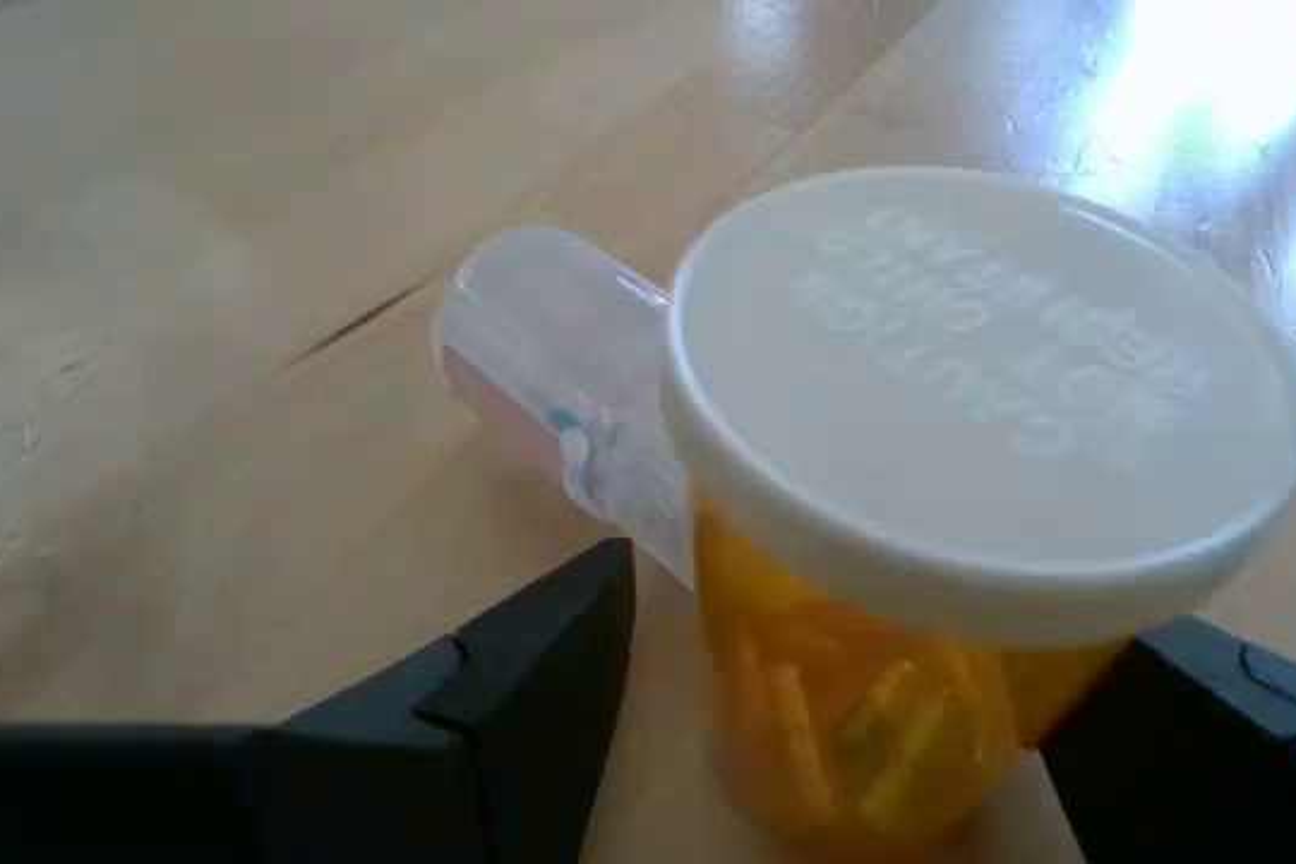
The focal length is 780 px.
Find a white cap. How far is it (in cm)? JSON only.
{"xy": [982, 399], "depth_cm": 6.0}
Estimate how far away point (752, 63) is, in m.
0.294
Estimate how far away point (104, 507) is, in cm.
12.9
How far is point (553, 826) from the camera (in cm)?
7.7
